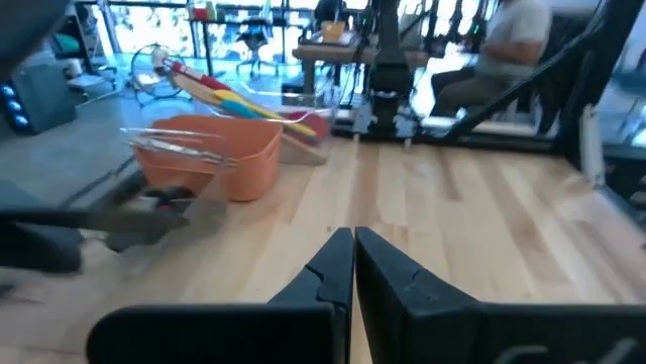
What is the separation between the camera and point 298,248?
399 millimetres

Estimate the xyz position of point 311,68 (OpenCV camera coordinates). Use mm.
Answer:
(-80, -679, 1901)

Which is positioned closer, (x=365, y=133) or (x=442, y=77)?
(x=365, y=133)

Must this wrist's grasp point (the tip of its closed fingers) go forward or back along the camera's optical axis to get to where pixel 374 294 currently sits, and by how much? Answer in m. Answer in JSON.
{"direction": "back", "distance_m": 0.032}

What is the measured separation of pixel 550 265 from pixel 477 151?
33.4cm

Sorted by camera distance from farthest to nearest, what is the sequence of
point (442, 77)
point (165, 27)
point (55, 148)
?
point (165, 27), point (55, 148), point (442, 77)

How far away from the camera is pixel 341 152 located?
0.64 meters

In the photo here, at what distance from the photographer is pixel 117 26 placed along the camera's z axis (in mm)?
4200

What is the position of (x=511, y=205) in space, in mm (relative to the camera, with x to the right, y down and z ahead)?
(283, 31, 495)

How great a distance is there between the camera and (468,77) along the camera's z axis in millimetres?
2050

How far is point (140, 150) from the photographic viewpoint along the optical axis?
1.511 ft

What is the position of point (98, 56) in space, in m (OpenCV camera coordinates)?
(-2.732, -1.553, 3.898)

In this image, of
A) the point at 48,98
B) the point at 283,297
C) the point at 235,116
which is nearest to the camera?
the point at 283,297

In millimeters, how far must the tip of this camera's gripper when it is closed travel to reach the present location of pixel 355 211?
362

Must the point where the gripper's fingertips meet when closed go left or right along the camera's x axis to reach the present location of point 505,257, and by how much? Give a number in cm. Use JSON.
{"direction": "right", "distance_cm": 20.9}

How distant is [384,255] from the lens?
8.2cm

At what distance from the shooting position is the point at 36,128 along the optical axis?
277.9cm

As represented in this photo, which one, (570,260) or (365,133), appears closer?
(570,260)

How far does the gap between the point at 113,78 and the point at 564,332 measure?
4.84m

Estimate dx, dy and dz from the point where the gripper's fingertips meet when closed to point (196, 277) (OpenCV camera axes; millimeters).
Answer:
(-150, 81, 243)

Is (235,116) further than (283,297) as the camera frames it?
Yes

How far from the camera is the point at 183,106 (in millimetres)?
3535

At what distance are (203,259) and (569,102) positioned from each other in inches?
27.24

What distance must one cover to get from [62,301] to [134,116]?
343.1 centimetres

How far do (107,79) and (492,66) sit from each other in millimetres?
4116

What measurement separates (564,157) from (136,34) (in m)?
5.05

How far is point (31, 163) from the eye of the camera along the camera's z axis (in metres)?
2.35
